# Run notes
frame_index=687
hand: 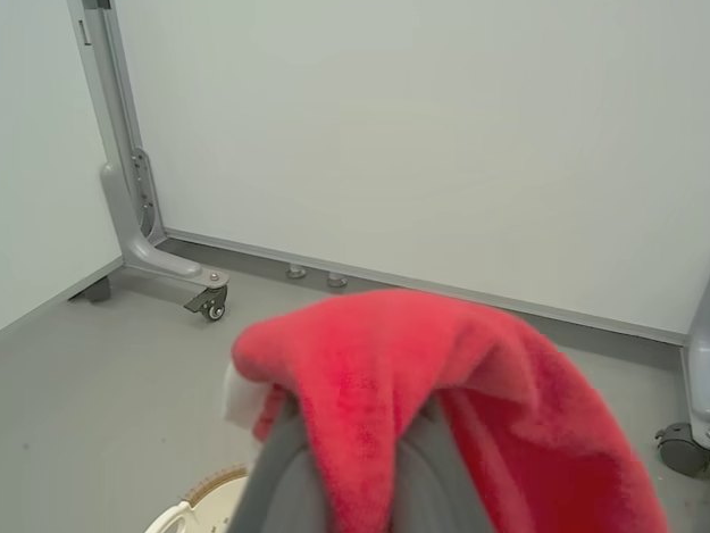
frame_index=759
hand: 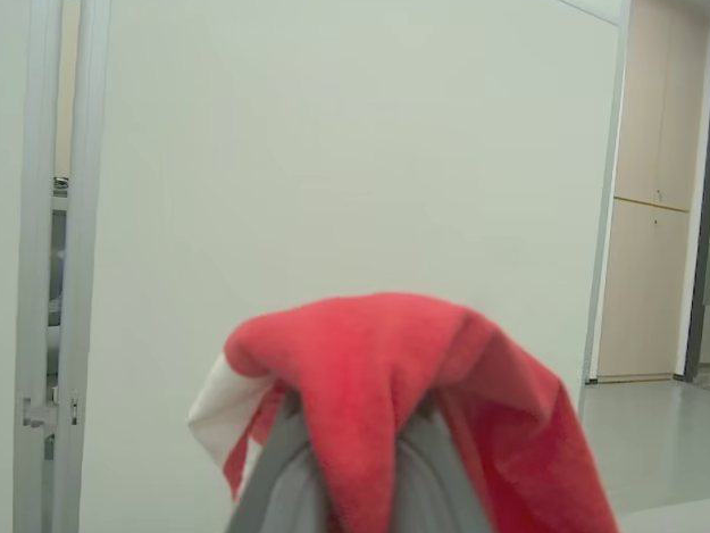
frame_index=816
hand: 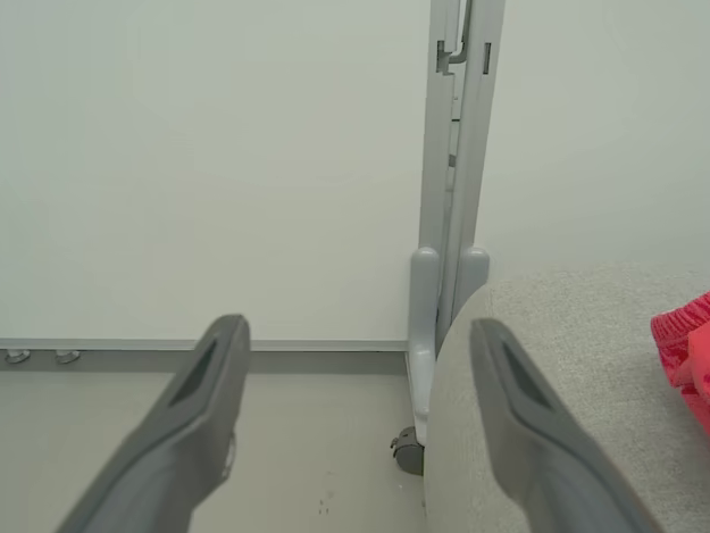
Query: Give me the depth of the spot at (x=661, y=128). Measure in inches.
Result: 27.5
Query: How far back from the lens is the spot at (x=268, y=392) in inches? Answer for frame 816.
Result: 33.9
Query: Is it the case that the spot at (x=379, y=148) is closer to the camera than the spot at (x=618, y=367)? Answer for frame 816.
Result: no
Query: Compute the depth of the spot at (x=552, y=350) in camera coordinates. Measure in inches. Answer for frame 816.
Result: 15.3
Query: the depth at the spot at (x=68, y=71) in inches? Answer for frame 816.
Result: 26.6
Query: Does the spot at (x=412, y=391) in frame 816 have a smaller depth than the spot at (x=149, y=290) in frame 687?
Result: yes
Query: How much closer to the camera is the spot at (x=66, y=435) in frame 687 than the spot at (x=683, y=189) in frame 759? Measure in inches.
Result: 122.0
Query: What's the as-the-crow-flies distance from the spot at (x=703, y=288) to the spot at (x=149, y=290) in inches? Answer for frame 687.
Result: 36.1
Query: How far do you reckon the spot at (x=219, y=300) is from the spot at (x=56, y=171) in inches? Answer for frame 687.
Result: 12.9
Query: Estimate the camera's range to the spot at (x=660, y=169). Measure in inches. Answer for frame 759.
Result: 147.2
